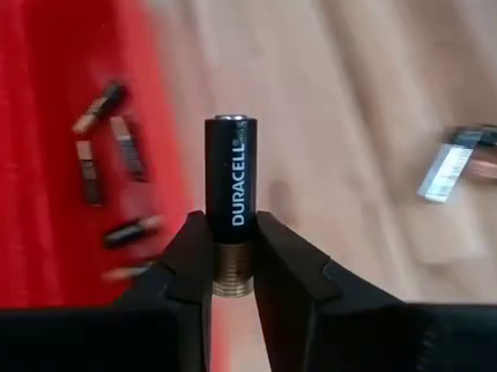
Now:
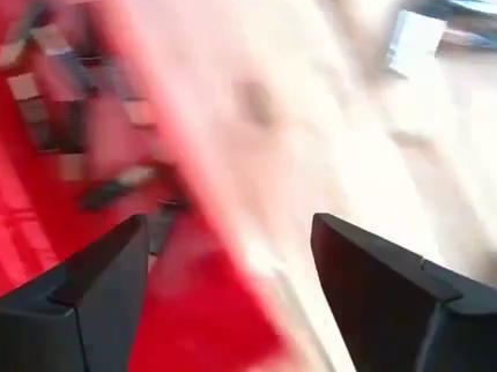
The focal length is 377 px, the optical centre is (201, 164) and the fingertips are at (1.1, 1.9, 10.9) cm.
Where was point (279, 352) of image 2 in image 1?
out of view
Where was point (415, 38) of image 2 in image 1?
[444, 166]
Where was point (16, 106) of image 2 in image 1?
[79, 164]
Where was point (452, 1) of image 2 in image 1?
[489, 138]
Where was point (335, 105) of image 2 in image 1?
[357, 214]
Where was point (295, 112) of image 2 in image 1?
[316, 213]
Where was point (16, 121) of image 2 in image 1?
[73, 176]
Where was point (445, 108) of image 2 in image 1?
[471, 236]
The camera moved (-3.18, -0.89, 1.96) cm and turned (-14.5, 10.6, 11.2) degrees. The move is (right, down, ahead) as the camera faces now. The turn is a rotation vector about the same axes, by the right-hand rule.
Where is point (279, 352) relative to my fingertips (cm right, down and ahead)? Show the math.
Same point in image 1: out of view, so can't triangulate
Depth by eye: about 24.3 cm
Right of the camera = (x - centre x) * depth / focal length = (279 - 201) * 24.3 / 377 = 5.0 cm
Down from the camera = (y - centre y) * depth / focal length = (352 - 164) * 24.3 / 377 = 12.1 cm
Offset = (right, down, depth) - fingertips = (5.0, 12.1, 24.3) - (1.1, 1.9, 10.9) = (3.9, 10.2, 13.4) cm
Between the fingers? no
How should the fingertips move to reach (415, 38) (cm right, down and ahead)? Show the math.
Same point in image 1: (444, 166)
Lens distortion: small
With the camera's turn undone = (444, 166) rotated by (14.5, -10.6, -11.2) degrees = (350, 34)
Shift in x = 350 - 415 = -65 px
Pixels from centre = 350 - 201 = 149 px
Depth = (focal length * move right - pixels from centre * move ahead) / shift = (377 * (-3.18) - 149 * 1.96) / (-65) = (-1198.86 - 292.04) / (-65) = -1490.9 / (-65) = 22.9 cm
Right of the camera: about 13.1 cm
Down from the camera: about -7.8 cm
Offset = (right, down, depth) - fingertips = (13.1, -7.8, 22.9) - (1.1, 1.9, 10.9) = (12.0, -9.7, 12.0) cm
Between the fingers? no
